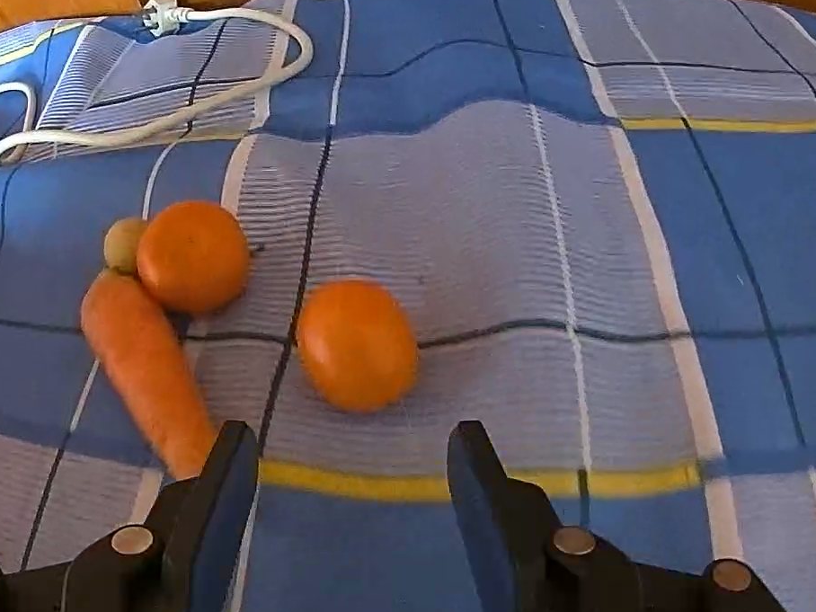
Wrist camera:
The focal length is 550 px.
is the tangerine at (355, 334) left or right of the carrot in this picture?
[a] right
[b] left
a
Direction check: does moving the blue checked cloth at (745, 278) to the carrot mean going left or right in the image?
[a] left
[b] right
a
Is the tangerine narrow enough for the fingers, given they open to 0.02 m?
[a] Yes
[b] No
b
